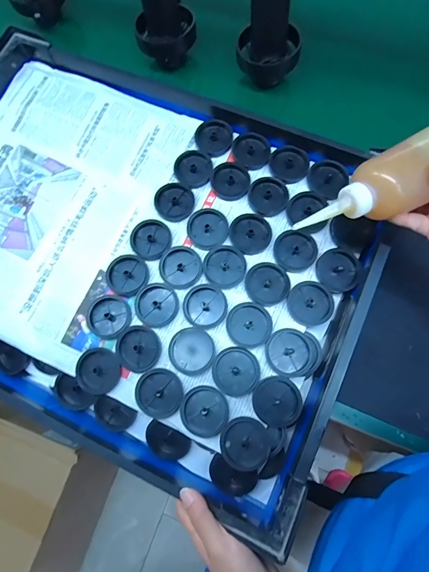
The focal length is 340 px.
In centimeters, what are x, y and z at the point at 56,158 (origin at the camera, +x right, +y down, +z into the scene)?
(-22.2, -18.0, 47.6)

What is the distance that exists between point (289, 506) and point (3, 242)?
1.510ft

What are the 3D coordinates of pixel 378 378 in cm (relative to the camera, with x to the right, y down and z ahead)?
(20.6, 11.6, 42.4)

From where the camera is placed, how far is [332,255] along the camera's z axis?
0.420 meters

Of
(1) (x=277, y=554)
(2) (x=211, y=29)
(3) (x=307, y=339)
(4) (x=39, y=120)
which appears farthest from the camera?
(2) (x=211, y=29)

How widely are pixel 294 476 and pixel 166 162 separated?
1.344 ft

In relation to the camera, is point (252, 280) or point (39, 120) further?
point (39, 120)

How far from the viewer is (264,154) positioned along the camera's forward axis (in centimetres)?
46.8

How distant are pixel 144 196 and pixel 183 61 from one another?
12.40 inches

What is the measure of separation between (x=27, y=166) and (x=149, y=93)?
200 millimetres

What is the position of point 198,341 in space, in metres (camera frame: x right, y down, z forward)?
(-0.018, 0.065, 0.401)

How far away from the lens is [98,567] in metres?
1.108

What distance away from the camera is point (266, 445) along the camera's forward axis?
1.202 feet

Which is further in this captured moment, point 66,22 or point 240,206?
point 66,22

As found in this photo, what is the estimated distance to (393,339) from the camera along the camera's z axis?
42.5cm

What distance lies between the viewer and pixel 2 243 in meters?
0.448

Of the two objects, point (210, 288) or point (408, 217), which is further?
point (210, 288)

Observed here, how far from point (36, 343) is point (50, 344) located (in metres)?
0.019

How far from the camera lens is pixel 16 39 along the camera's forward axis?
1.595ft

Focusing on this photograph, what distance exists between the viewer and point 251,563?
0.973 ft

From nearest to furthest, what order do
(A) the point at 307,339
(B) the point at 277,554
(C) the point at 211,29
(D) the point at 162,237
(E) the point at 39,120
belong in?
(B) the point at 277,554, (A) the point at 307,339, (D) the point at 162,237, (E) the point at 39,120, (C) the point at 211,29

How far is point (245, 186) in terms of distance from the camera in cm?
45.0

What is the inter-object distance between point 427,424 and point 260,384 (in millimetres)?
212
